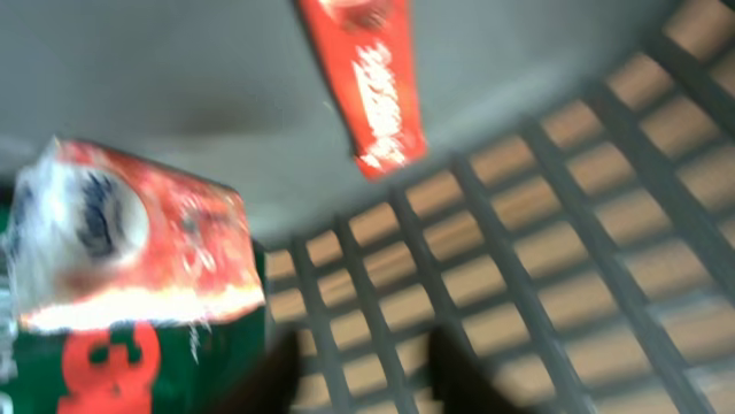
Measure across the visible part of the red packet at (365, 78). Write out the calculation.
True size: about 2.7 cm
Opposite edges: (335, 90), (412, 62)
Apparent size = sqrt((412 - 335)^2 + (90 - 62)^2) = 82 px
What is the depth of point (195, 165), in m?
0.147
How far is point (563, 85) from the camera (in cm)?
15.8
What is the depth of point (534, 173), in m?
0.163
